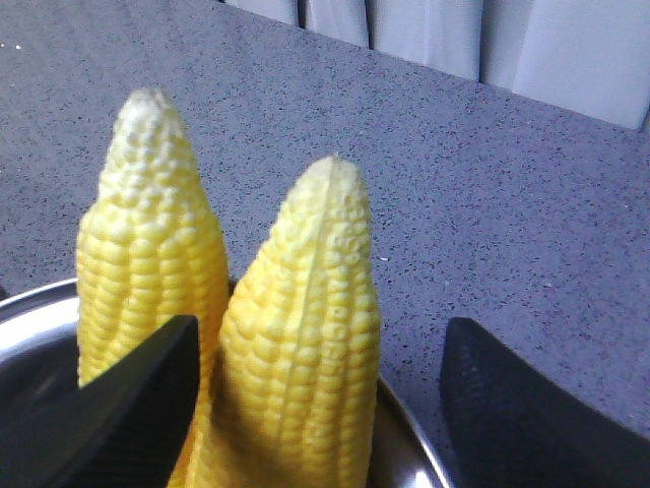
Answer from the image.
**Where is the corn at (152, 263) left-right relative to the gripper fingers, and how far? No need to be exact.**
left: 5 centimeters

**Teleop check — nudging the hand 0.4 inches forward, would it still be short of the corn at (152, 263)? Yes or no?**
yes

